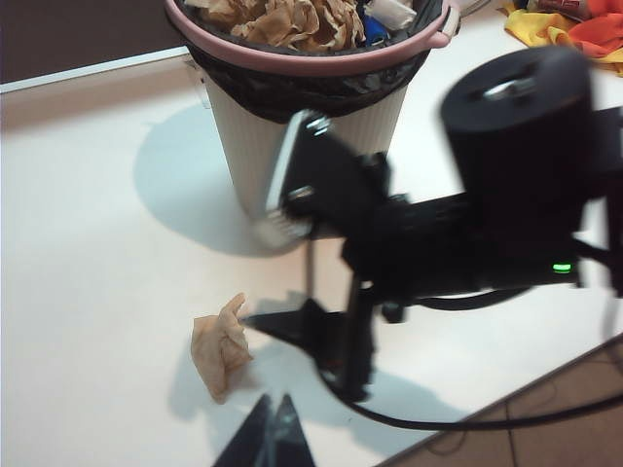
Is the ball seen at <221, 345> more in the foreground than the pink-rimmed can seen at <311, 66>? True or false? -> false
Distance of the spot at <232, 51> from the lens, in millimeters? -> 332 millimeters
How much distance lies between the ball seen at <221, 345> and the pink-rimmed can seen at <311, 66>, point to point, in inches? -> 10.3 inches
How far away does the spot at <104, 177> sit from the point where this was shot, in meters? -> 0.599 meters
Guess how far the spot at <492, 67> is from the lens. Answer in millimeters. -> 199 millimeters
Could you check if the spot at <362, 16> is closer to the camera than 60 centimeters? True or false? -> true
